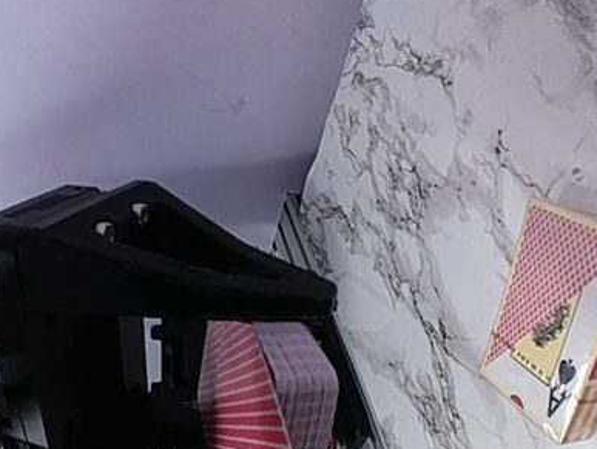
depth at the surface at <489, 141>	29 centimetres
range offset the surface at <482, 264> behind the surface at <30, 252>	17 centimetres
farther from viewpoint the surface at <546, 411> vs the surface at <283, 159>	the surface at <283, 159>
the surface at <37, 392> depth	13 centimetres
the surface at <131, 263> z-depth	12 centimetres
